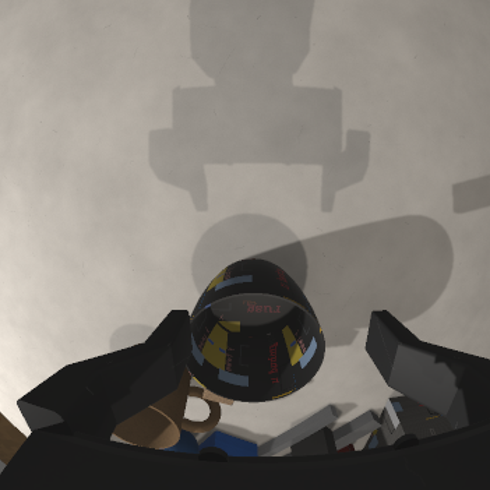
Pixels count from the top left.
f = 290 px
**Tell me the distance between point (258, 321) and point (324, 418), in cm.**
14.2

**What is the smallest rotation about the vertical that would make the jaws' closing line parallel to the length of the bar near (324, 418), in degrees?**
48

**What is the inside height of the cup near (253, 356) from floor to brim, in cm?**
6.3

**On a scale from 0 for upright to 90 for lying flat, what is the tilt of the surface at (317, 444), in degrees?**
0

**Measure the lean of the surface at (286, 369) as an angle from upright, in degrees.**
5

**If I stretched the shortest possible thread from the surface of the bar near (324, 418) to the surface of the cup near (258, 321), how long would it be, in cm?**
11.9

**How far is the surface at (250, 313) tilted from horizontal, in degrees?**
0

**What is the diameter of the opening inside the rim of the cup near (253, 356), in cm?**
8.1

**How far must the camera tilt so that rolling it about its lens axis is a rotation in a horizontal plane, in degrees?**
19

